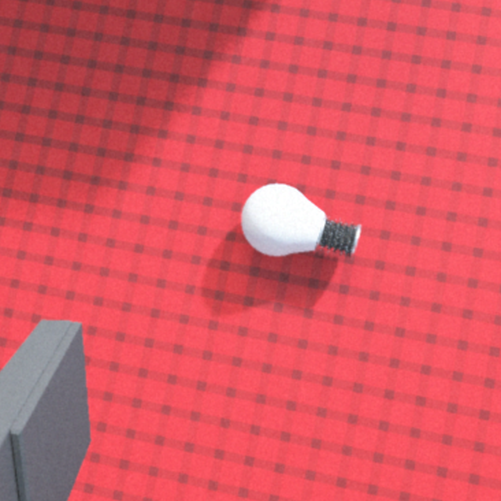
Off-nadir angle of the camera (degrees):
5
